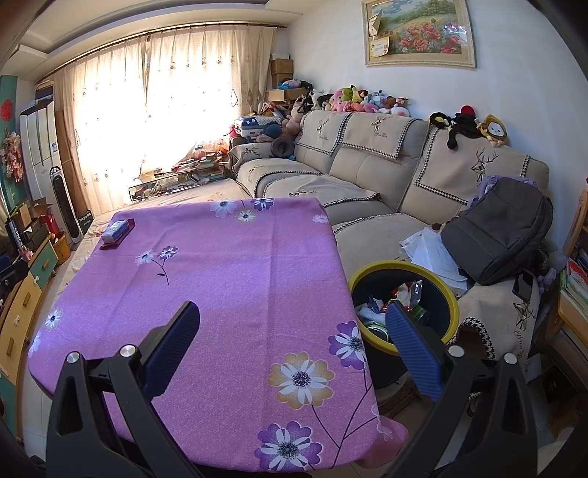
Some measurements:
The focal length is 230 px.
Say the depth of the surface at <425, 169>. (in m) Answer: Looks like 1.068m.
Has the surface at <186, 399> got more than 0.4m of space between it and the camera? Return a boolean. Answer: false
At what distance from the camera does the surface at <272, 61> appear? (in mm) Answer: 2296mm.
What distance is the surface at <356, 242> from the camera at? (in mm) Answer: The surface at <356, 242> sits about 895mm away.
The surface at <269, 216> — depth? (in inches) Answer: Somewhere near 21.4in.
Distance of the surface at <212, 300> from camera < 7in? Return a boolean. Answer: false
